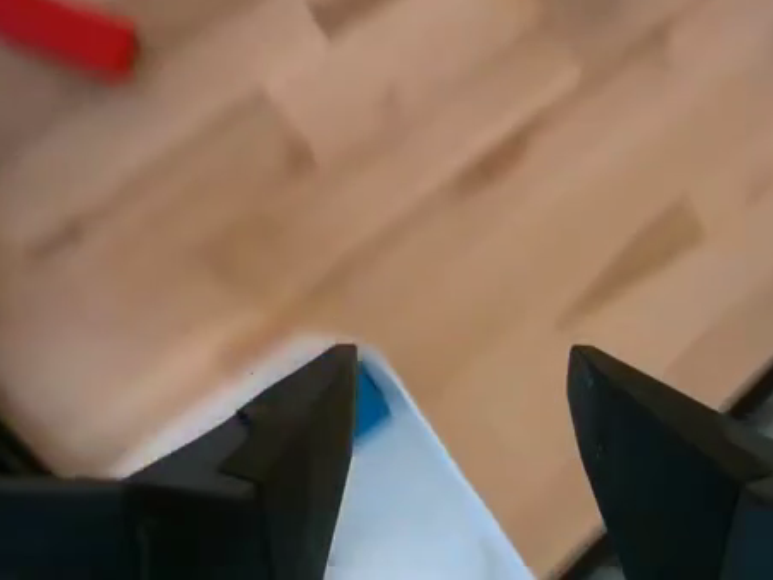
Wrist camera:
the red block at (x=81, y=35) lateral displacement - left: 15.0 cm
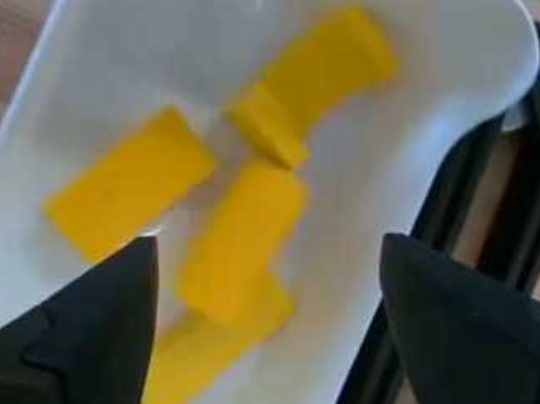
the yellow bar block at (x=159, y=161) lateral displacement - left: 3.5 cm
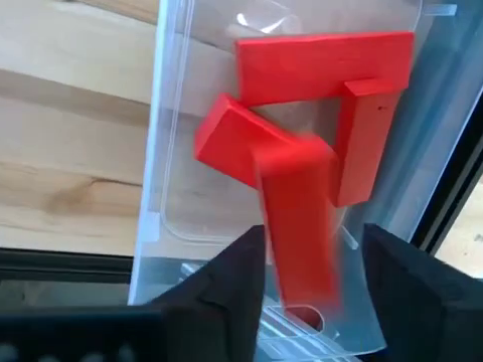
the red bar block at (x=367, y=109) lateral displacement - right: 3.1 cm
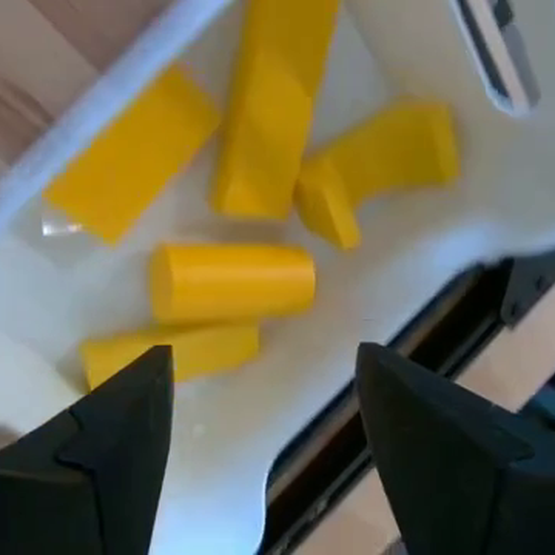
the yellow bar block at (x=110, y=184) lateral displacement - left: 5.0 cm
